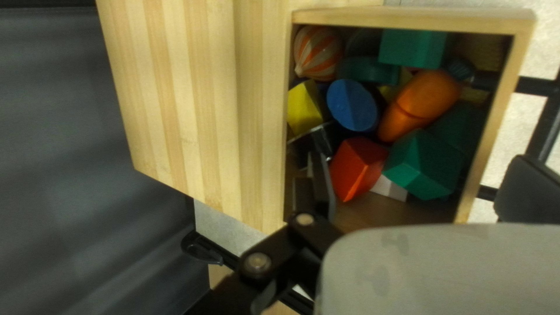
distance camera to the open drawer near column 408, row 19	15 centimetres.
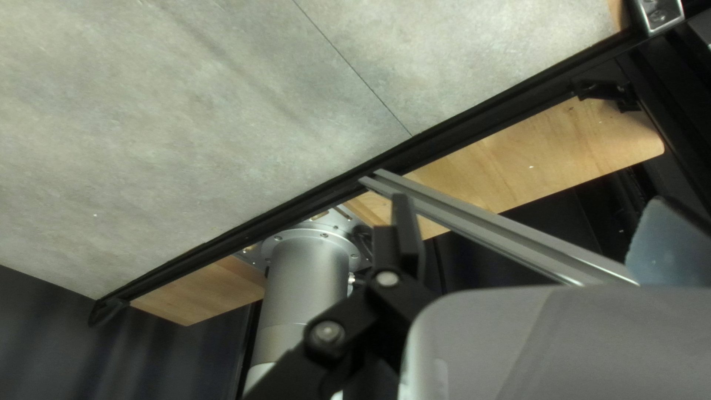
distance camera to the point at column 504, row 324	8 centimetres.
